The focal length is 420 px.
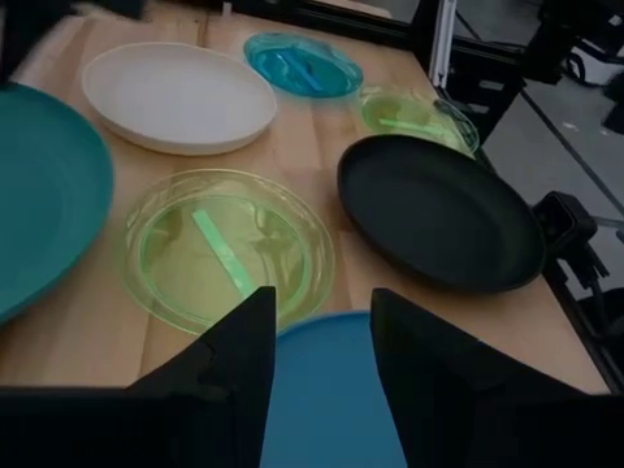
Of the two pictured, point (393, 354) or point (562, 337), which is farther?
point (562, 337)

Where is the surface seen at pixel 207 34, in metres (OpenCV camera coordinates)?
(-0.143, -0.271, 0.565)

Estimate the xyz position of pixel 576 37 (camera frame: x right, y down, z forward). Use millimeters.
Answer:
(446, -333, 730)

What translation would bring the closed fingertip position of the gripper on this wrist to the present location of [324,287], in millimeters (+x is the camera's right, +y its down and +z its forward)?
(4, 20, 204)

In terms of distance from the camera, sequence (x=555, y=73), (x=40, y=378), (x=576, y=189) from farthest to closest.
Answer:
(x=576, y=189) → (x=555, y=73) → (x=40, y=378)

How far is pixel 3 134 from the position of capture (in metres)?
0.312

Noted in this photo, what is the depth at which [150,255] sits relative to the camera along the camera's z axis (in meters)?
0.290

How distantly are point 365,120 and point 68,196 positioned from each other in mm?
344

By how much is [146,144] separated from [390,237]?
0.749 feet

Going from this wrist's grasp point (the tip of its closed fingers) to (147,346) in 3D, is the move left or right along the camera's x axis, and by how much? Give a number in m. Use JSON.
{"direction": "left", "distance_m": 0.103}

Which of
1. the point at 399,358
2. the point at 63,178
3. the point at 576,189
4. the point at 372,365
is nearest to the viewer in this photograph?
the point at 399,358

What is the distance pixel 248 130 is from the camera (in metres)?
0.427

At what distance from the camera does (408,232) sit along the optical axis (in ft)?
1.243

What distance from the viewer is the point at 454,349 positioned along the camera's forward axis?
7.3cm

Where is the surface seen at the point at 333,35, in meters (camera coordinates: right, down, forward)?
(0.034, -0.321, 0.686)

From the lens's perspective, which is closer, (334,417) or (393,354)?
(393,354)

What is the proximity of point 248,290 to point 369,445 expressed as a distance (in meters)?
0.124

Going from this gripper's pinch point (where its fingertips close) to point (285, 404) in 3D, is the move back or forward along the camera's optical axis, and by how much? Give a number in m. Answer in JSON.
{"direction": "forward", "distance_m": 0.129}

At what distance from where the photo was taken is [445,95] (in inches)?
25.42

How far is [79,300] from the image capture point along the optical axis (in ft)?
0.832

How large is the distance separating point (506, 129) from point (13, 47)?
285.7 centimetres

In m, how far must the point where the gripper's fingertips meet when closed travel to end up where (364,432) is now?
0.165

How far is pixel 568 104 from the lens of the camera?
3.324 m

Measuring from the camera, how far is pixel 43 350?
0.747 ft

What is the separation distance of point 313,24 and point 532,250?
497 millimetres

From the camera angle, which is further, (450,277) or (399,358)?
(450,277)

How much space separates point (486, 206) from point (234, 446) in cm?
42.1
